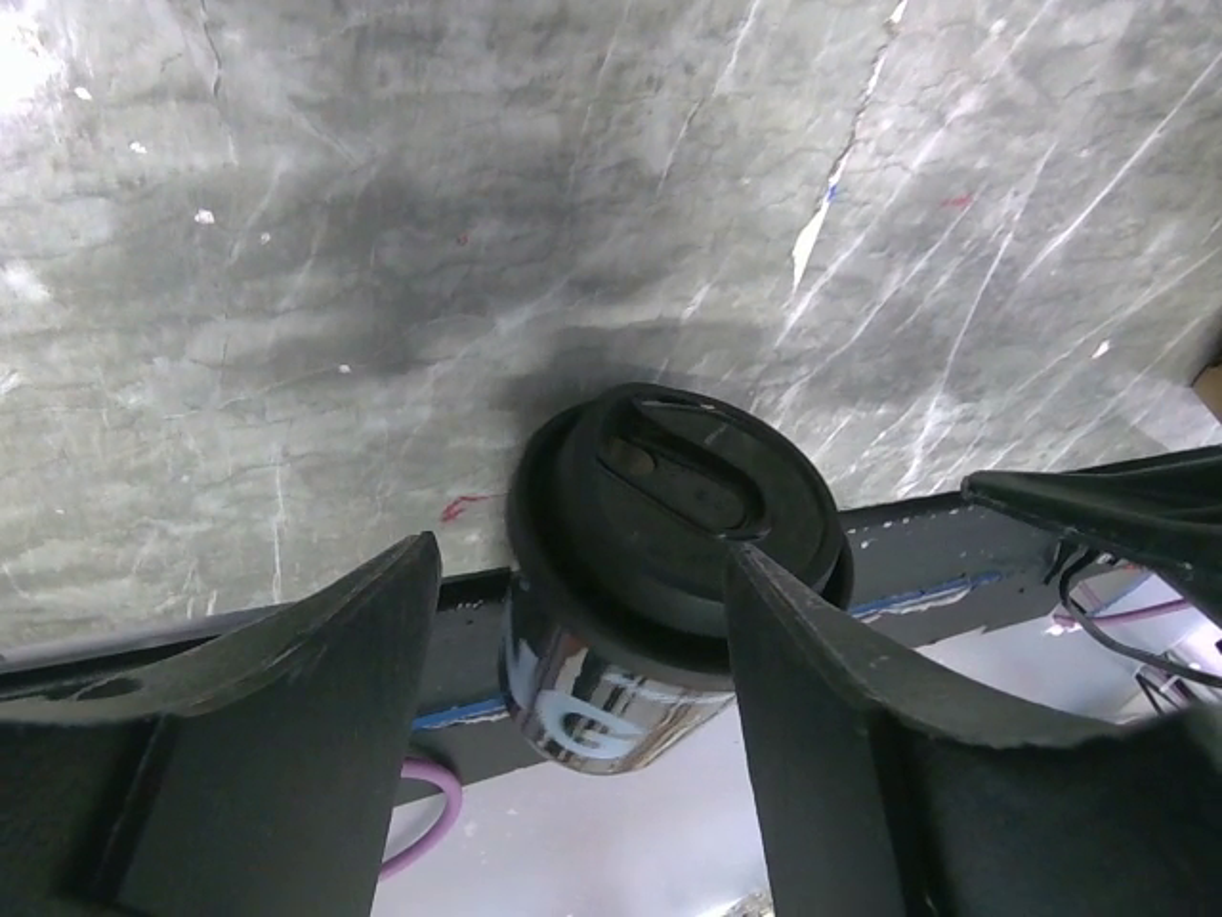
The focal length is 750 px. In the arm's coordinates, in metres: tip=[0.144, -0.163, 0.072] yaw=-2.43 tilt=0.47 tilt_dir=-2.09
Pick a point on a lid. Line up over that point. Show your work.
Lid: pixel (673, 476)
Going straight down, the gripper lands at: (479, 377)
Error right in the picture ≈ 0.037 m
Error up in the picture ≈ -0.015 m
Picture right, in the arm's axes = (cos(yaw), sin(yaw)) = (cos(-2.43), sin(-2.43)) = (-0.757, -0.653)
Picture up, in the arm's axes = (-sin(yaw), cos(yaw)) = (0.653, -0.757)
Move = error right × picture right + error up × picture up = 0.037 × (-0.757, -0.653) + (-0.015) × (0.653, -0.757) = (-0.038, -0.013) m
Goal = tip + move = (0.144, -0.163) + (-0.038, -0.013) = (0.106, -0.176) m
Distance to move = √((-0.038)² + (-0.013)²) = 0.040 m
Lined up already (within 0.02 m)? 0.040 ≥ 0.02, so no
